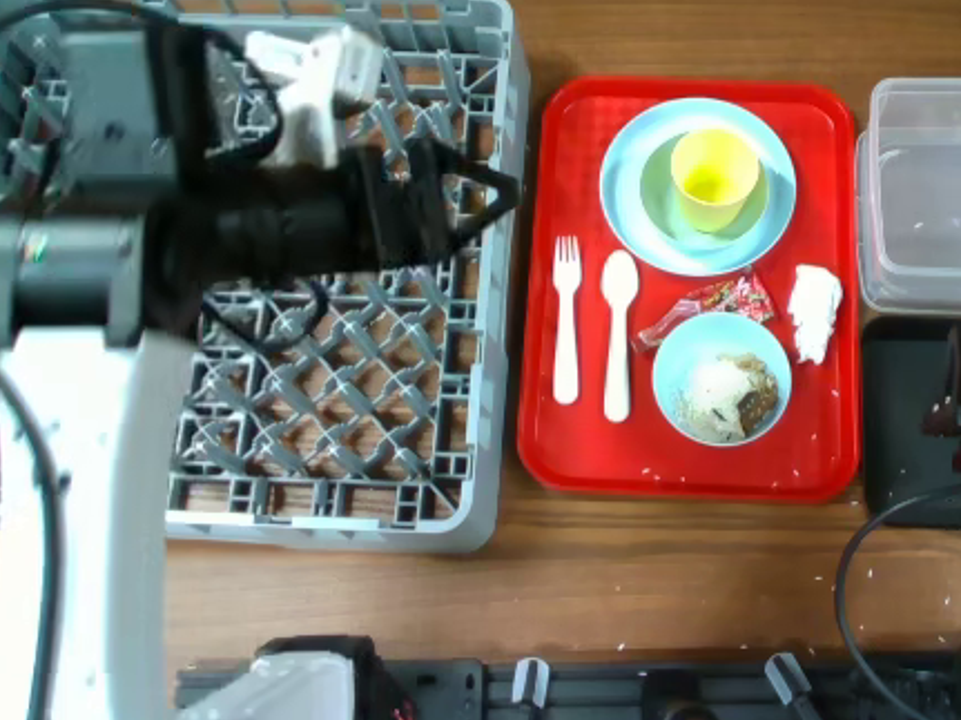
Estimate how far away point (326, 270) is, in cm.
56.4
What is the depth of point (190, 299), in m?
0.440
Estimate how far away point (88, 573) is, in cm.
38.2
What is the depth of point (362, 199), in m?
0.524
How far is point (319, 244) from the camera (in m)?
0.525
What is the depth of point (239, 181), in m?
0.501
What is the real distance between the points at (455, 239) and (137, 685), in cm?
25.6
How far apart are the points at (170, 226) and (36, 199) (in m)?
0.054
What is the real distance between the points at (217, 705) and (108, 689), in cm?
19.3
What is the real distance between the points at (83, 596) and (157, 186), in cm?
17.7
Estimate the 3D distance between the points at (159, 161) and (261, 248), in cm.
6.9
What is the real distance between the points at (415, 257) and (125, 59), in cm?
16.3
